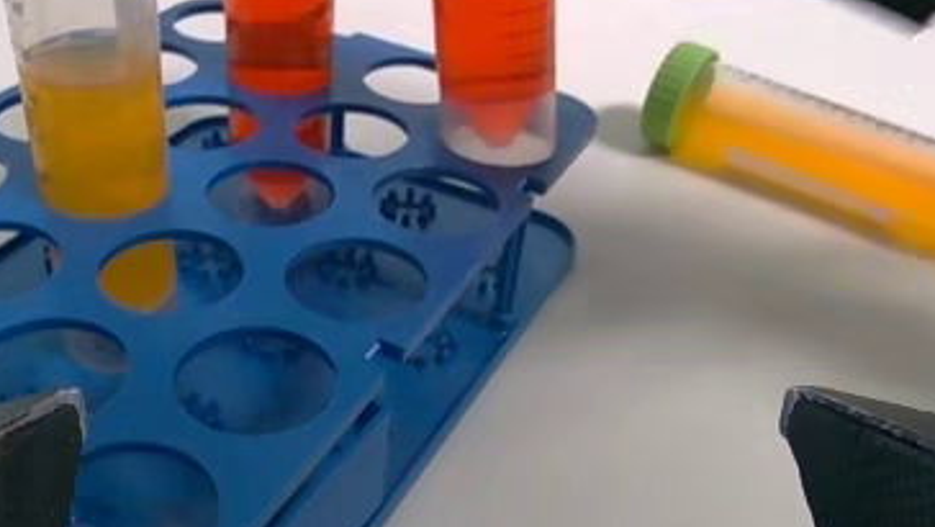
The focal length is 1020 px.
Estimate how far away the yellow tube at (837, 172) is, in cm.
30.2
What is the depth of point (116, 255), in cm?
20.8
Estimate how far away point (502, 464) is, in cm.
22.3
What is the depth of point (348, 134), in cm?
26.2
